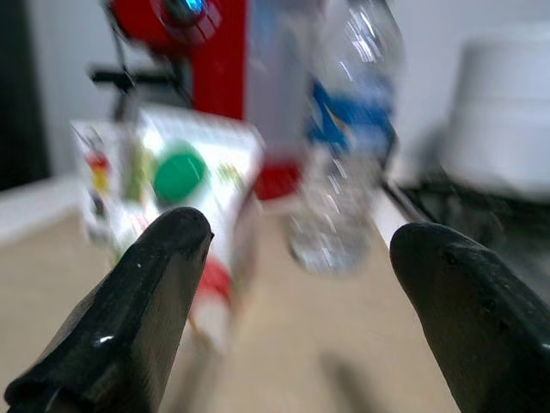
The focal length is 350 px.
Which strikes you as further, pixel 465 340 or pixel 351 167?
pixel 351 167

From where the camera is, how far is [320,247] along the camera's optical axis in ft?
0.838

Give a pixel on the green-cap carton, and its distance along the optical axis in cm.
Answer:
(186, 199), 16.3 cm

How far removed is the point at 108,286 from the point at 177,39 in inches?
14.92

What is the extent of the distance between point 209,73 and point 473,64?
0.987 feet

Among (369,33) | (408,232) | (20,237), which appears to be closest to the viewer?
(408,232)

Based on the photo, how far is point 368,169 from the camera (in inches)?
9.18

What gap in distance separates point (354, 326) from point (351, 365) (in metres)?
0.031

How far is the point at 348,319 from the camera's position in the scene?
0.665ft

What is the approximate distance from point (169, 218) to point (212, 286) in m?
0.080

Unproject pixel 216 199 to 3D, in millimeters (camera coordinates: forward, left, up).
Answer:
(162, 27, 2)

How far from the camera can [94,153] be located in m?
0.253

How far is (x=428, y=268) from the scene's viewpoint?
8.2cm

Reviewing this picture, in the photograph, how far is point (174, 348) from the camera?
3.11 inches

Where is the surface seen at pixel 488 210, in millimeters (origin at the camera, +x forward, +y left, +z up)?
(383, -239, -9)

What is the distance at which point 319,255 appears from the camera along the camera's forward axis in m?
0.257

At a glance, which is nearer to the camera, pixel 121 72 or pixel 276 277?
pixel 276 277

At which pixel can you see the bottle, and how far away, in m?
(349,145), 0.224 m

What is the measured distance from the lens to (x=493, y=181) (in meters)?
0.381
